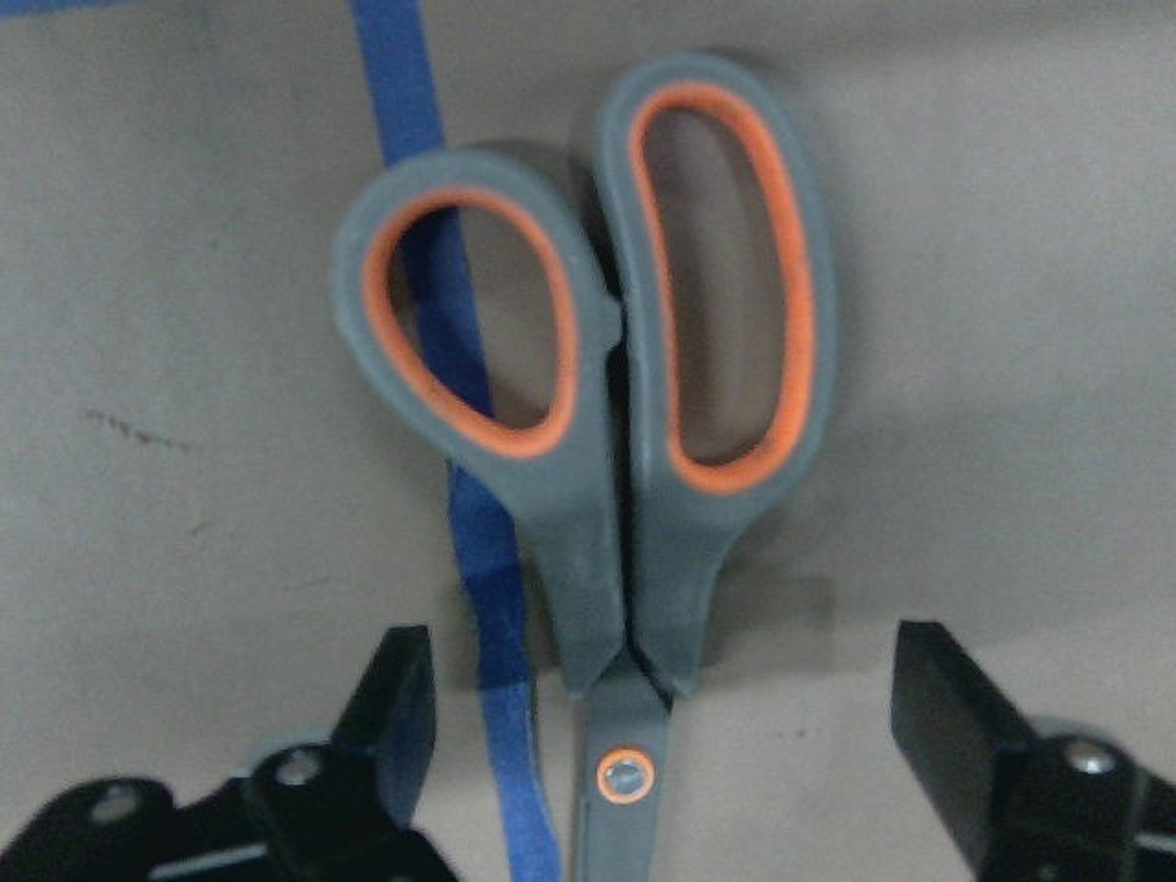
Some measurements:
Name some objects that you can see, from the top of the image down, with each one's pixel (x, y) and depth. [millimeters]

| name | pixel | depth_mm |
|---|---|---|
| blue tape strip | [395, 57] | 133 |
| gray orange scissors | [629, 535] | 146 |

